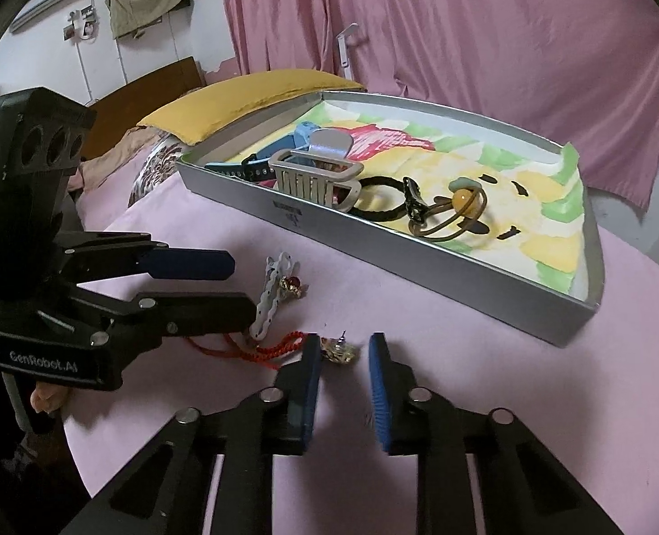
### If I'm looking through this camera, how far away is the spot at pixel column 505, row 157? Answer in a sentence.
Along the camera's viewing axis, the spot at pixel column 505, row 157 is 0.240 m out.

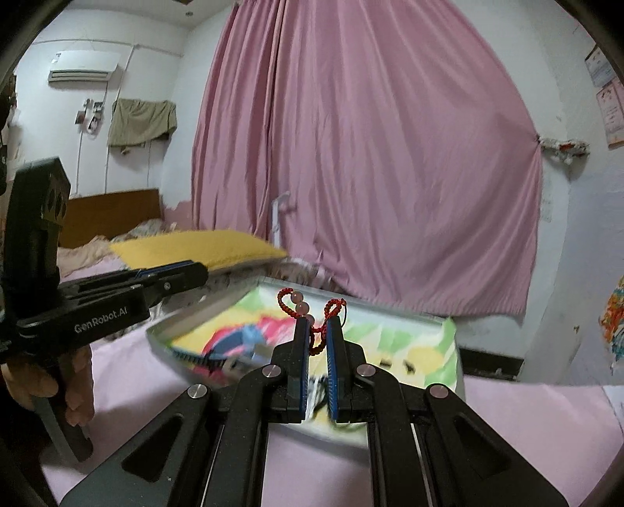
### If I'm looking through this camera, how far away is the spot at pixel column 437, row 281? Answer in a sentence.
Along the camera's viewing axis, the spot at pixel column 437, row 281 is 1.167 m out.

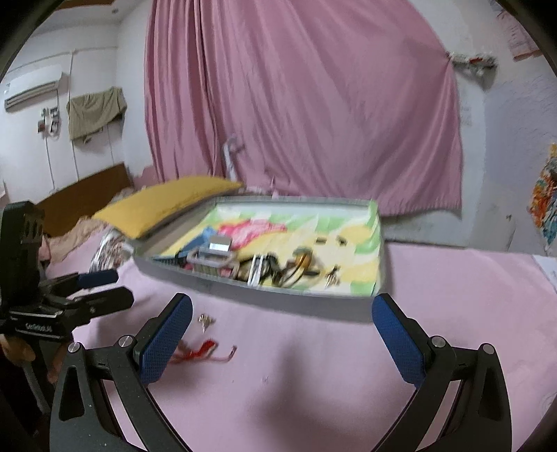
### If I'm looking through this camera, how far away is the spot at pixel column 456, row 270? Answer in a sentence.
Along the camera's viewing axis, the spot at pixel column 456, row 270 is 0.210 m out.

